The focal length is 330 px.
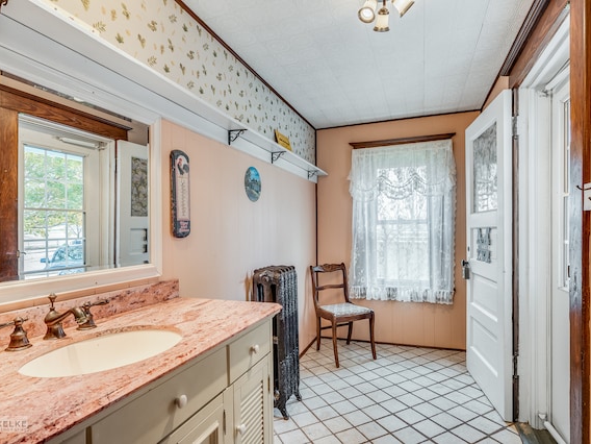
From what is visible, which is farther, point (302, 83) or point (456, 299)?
point (456, 299)

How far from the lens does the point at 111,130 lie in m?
1.40

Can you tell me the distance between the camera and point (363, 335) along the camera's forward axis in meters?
3.63

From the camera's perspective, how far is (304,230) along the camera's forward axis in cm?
348

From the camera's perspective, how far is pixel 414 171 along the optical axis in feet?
11.1

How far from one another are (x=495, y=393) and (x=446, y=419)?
41 cm

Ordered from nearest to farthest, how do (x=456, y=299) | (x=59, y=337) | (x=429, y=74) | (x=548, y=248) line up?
1. (x=59, y=337)
2. (x=548, y=248)
3. (x=429, y=74)
4. (x=456, y=299)

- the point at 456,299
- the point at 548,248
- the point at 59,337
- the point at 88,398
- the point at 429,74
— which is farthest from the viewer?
the point at 456,299

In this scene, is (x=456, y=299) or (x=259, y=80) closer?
(x=259, y=80)

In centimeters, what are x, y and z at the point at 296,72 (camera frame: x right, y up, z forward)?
(0, 110, 243)

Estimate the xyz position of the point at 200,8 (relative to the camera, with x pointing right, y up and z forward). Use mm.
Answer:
(-497, 1113, 1726)

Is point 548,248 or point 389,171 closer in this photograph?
point 548,248

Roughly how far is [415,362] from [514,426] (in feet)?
3.46

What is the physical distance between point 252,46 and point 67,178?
4.64ft

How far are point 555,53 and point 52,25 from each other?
2.11 m

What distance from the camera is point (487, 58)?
7.41 feet

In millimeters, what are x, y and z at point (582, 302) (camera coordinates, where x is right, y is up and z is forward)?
(1009, -284, 1147)

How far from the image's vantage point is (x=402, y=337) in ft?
11.5

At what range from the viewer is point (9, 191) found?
1.04 m

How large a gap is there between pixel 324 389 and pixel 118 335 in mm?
1893

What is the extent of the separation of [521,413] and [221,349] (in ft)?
6.73

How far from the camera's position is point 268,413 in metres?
1.48

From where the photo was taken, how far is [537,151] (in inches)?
77.3
